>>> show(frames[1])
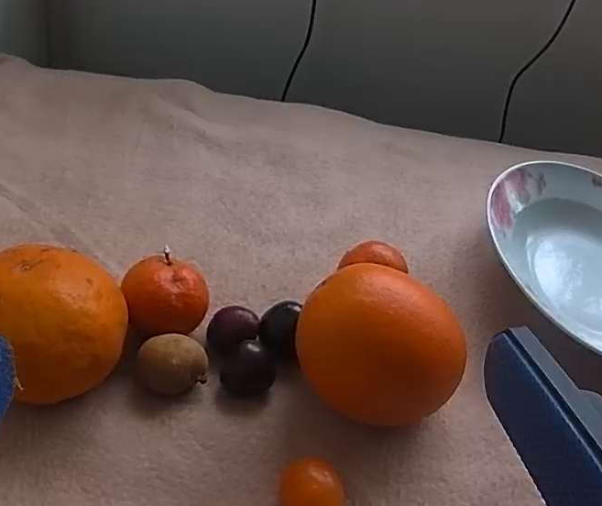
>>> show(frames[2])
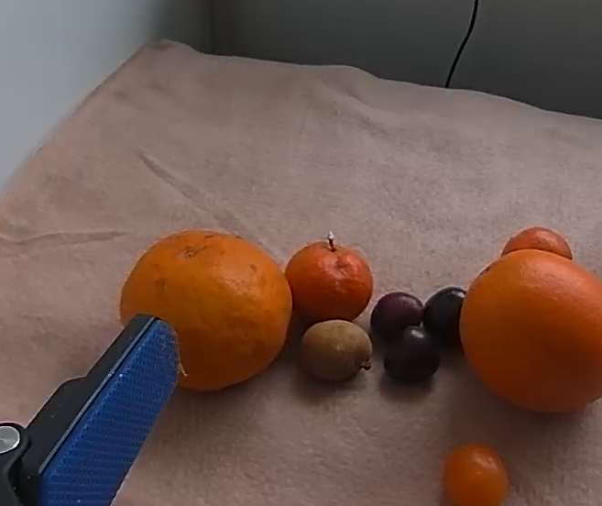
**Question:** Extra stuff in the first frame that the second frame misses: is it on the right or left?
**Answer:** right

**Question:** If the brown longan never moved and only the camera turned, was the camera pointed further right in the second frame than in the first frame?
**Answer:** no

